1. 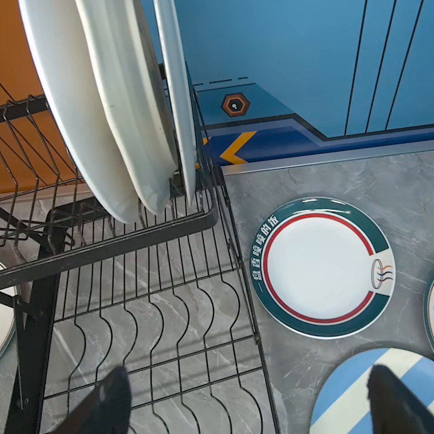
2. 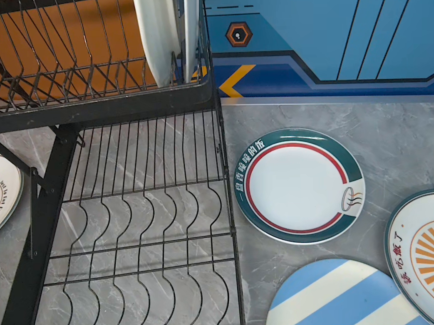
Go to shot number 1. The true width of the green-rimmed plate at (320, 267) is 200 mm.
